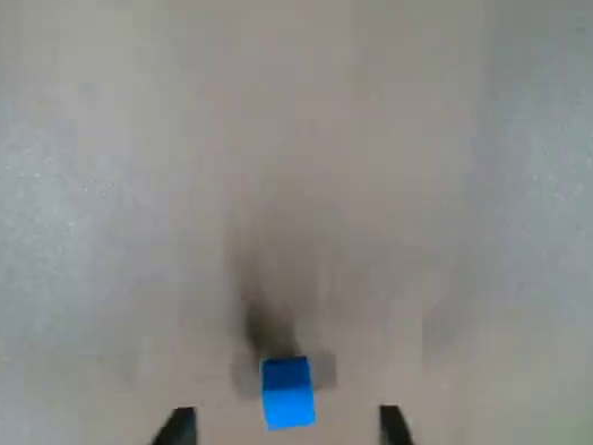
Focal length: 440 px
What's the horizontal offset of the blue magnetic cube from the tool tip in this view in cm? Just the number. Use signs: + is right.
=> -0.2
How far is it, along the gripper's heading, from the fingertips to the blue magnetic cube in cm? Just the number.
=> 1.0
